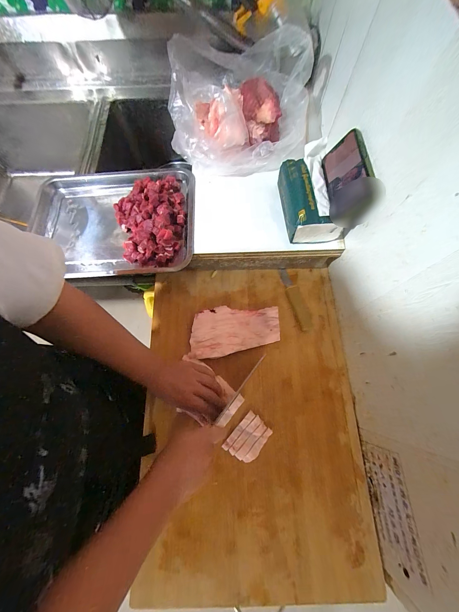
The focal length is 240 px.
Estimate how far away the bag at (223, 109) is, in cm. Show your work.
Edges: (277, 28), (277, 169)
True size ≈ 28.9 cm
Size in pixels = 169 - 28 = 141 px
Distance from the camera = focal length * true size / size in pixels = 240 * 28.9 / 141 = 49.2 cm
